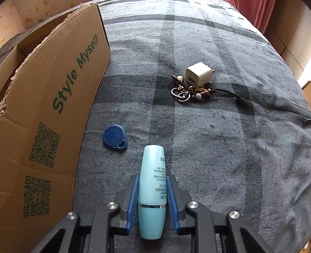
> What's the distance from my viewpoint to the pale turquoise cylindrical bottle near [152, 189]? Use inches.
Its depth is about 4.0 inches.
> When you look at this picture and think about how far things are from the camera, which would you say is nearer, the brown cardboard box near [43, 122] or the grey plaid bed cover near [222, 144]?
The closer one is the brown cardboard box.
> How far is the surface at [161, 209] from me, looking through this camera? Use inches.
3.7 inches.
